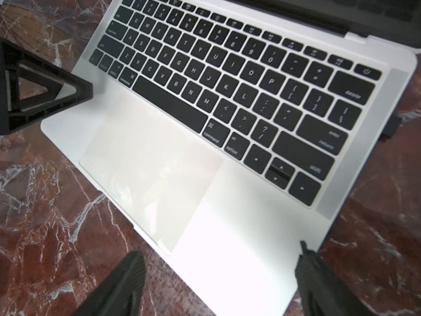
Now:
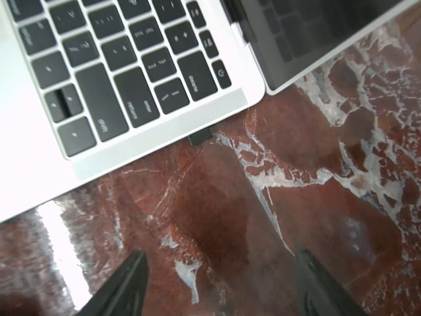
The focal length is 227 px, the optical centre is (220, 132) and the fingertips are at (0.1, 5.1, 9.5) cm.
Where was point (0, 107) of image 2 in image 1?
[247, 202]
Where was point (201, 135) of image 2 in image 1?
[391, 124]
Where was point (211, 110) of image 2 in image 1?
[383, 101]
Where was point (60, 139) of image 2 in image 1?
[295, 197]
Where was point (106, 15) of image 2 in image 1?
[263, 102]
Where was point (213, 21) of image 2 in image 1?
[329, 46]
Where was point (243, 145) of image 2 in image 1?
out of view
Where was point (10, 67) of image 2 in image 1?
[236, 175]
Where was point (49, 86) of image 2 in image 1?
[264, 169]
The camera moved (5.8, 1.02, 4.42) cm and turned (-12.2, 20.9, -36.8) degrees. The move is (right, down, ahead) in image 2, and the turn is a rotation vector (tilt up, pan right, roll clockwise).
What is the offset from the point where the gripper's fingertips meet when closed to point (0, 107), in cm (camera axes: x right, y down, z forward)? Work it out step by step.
Match in image 1: (247, 202)
Lens distortion: small
With the camera's turn undone = (247, 202) rotated by (12.2, -20.9, 36.8) degrees = (136, 132)
Parallax in x = 136 - 0 = 136 px
Pixels from centre = 136 - 220 = -84 px
Depth = (focal length * move right - pixels from centre * move ahead) / parallax = (227 * 5.8 - (-84) * 4.42) / 136 = (1316.6 - (-371.28)) / 136 = 1687.88 / 136 = 12.4 cm
Right of the camera = (x - centre x) * depth / focal length = (0 - 220) * 12.4 / 227 = -12.0 cm
Down from the camera = (y - centre y) * depth / focal length = (107 - 132) * 12.4 / 227 = -1.4 cm
From the fingertips = (right, down, depth) - fingertips = (-12.0, -1.4, 12.4) - (0.1, 5.1, 9.5) = (-12.1, -6.5, 2.9) cm
Between the fingers? no
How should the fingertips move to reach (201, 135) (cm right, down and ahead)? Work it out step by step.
Match in image 1: (391, 124)
Lens distortion: small
With the camera's turn undone = (391, 124) rotated by (12.2, -20.9, 36.8) degrees = (279, 147)
Parallax in x = 279 - 201 = 78 px
Pixels from centre = 279 - 220 = 59 px
Depth = (focal length * move right - pixels from centre * move ahead) / parallax = (227 * 5.8 - 59 * 4.42) / 78 = (1316.6 - 260.78) / 78 = 1055.82 / 78 = 13.5 cm
Right of the camera = (x - centre x) * depth / focal length = (201 - 220) * 13.5 / 227 = -1.1 cm
Down from the camera = (y - centre y) * depth / focal length = (135 - 132) * 13.5 / 227 = 0.2 cm
From the fingertips = (right, down, depth) - fingertips = (-1.1, 0.2, 13.5) - (0.1, 5.1, 9.5) = (-1.2, -4.9, 4.0) cm
Between the fingers? no
